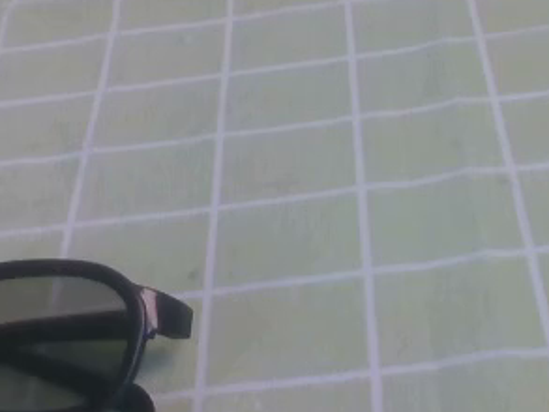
the point at <49, 203> depth (from camera)	41.8 cm.
camera-to-point at <252, 298> distance	35.9 cm.
the point at <525, 199> depth estimate	37.5 cm.
the point at <452, 379> z-depth	31.8 cm.
depth to the point at <173, 145>	43.4 cm.
